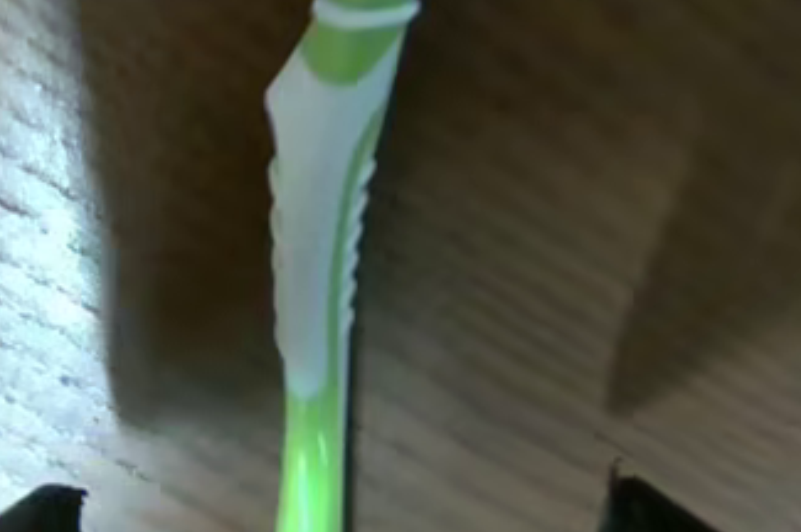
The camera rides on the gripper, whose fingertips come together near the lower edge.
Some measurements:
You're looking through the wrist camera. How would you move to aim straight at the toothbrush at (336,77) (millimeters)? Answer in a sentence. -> For a straight-on approach to the toothbrush at (336,77), shift the end effector 2 millimeters right and 53 millimeters up.
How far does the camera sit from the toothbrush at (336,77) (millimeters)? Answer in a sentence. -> The toothbrush at (336,77) has a depth from the camera of 76 millimeters.
